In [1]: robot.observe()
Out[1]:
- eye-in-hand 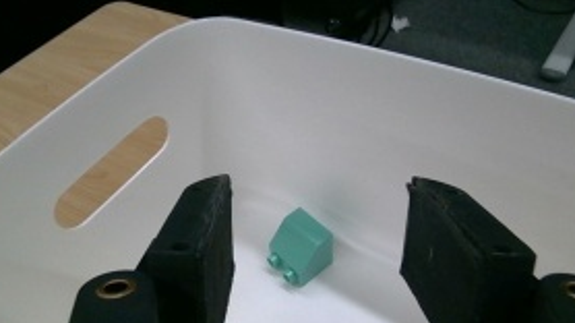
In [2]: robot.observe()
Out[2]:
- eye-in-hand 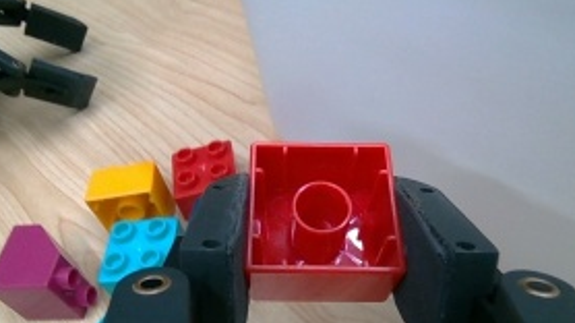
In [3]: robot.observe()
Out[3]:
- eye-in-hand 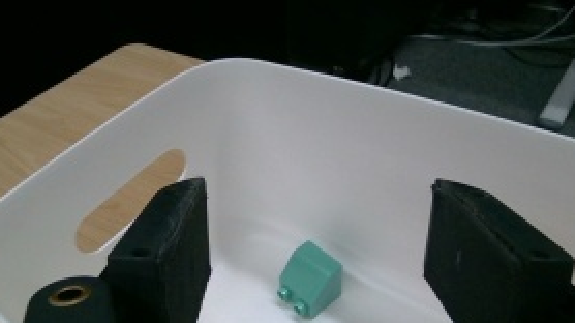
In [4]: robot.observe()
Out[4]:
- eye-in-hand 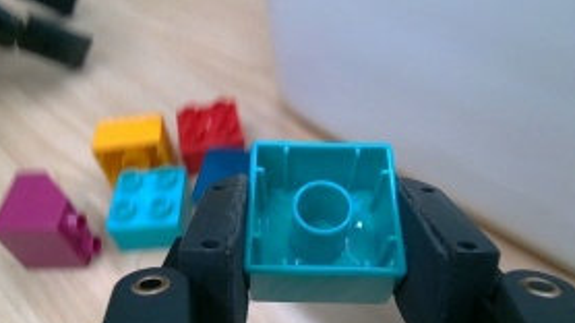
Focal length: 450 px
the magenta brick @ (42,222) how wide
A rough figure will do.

Around 42mm, I'd say.

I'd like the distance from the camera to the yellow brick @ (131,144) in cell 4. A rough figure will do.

About 203mm.

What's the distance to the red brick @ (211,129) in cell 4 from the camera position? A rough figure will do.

Maybe 222mm.

